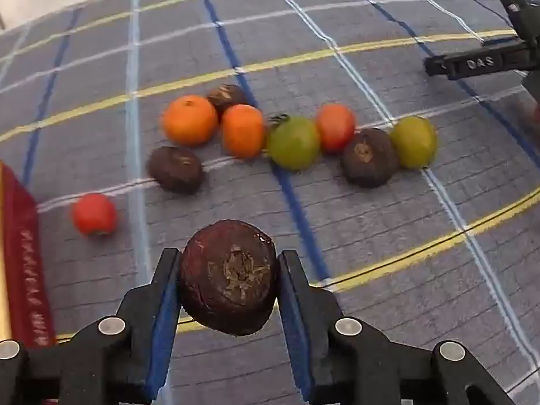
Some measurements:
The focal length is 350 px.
Suppose a straight sweep across the picture passes the red fruit at 93,214 and then the dark maroon round fruit at 176,168. Does it end on the right or left side?
right

To pass between the dark maroon round fruit at 176,168 and the red fruit at 93,214 without going around either, which side of the dark maroon round fruit at 176,168 should the fingers skim past, right or left?
left

